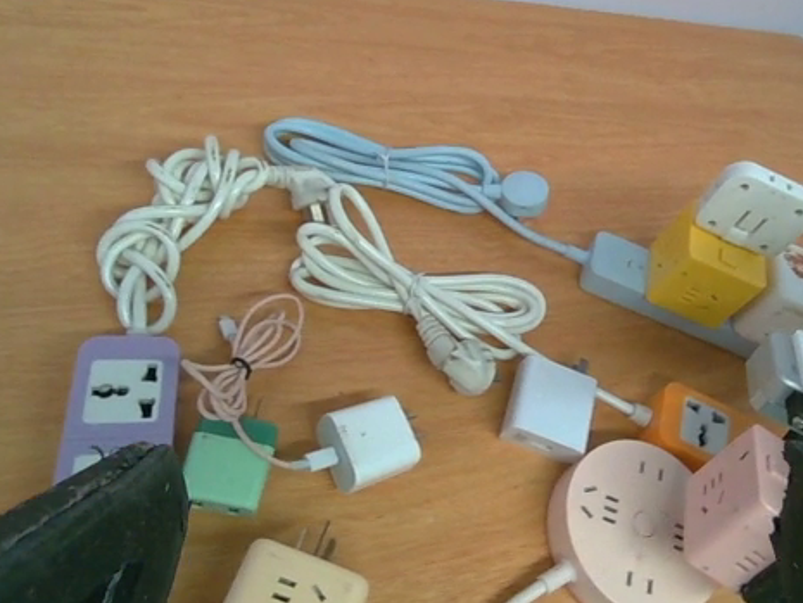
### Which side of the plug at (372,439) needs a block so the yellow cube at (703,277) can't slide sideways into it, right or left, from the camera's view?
Right

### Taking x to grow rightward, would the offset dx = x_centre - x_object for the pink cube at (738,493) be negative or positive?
Negative

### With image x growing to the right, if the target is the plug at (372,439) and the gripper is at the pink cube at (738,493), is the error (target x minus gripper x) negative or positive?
Negative

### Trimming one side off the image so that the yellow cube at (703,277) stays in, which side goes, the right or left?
Left

